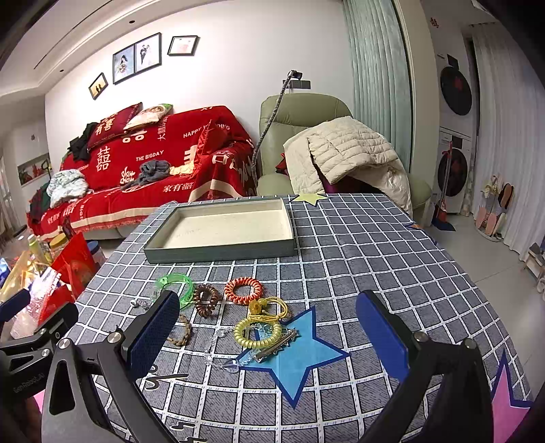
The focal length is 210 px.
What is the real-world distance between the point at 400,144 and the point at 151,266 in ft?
4.959

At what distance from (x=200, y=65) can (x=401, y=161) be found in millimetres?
1954

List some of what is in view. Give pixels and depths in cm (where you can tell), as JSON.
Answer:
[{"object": "flower", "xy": [267, 308], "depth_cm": 27.3}, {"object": "yellow coil", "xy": [258, 332], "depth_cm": 23.8}, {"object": "orange coil", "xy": [244, 290], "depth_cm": 30.8}, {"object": "brown coil", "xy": [206, 299]}]

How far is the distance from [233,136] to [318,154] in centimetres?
103.5

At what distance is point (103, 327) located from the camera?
0.228m

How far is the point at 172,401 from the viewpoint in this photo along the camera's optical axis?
152 mm

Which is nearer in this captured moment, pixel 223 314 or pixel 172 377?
pixel 172 377

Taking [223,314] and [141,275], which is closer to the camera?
[223,314]

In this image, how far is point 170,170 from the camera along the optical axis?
1.494m

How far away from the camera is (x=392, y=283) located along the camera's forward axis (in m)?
0.285

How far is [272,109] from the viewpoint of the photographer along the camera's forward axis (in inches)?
50.00

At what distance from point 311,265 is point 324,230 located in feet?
0.419

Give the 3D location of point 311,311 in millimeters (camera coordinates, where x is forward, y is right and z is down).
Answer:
(263, 59, 105)

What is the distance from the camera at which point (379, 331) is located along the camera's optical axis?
7.5cm

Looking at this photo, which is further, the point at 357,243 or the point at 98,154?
the point at 98,154

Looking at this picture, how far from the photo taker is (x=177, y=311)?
99mm

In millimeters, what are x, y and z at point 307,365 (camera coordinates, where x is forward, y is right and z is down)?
(195, 44, 146)

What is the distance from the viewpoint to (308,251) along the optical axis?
1.253 ft
